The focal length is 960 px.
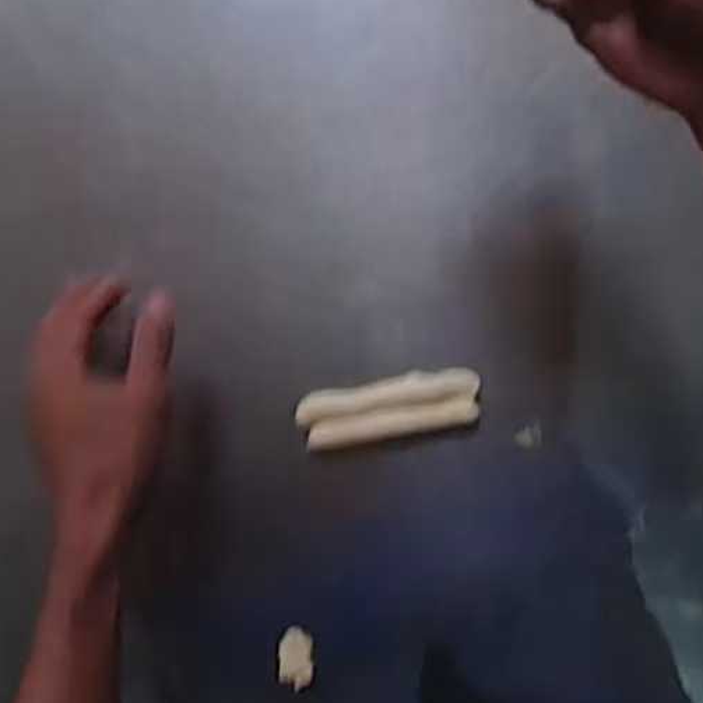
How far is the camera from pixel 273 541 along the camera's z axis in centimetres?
65.3

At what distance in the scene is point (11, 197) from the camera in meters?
0.646

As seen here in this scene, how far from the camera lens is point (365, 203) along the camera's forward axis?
645mm

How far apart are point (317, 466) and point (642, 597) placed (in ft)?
0.775

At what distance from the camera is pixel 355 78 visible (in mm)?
633

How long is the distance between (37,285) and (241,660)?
28.4cm

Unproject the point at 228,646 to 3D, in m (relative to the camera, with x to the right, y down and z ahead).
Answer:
(-0.083, 0.200, 0.645)

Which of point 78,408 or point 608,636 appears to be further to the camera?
point 608,636

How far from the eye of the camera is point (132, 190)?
643 mm

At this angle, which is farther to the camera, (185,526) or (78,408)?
(185,526)

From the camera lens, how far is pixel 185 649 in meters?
0.644

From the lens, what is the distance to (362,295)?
0.651 m

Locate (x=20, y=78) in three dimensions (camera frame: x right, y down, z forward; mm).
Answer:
(-213, -175, 641)

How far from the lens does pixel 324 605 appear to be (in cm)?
64.5

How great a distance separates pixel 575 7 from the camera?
0.386 metres

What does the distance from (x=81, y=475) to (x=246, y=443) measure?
166mm

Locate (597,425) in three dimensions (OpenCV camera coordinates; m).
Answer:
(0.162, 0.049, 0.626)

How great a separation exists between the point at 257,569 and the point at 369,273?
215 mm

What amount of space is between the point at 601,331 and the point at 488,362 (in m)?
0.076

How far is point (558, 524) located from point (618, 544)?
43 millimetres
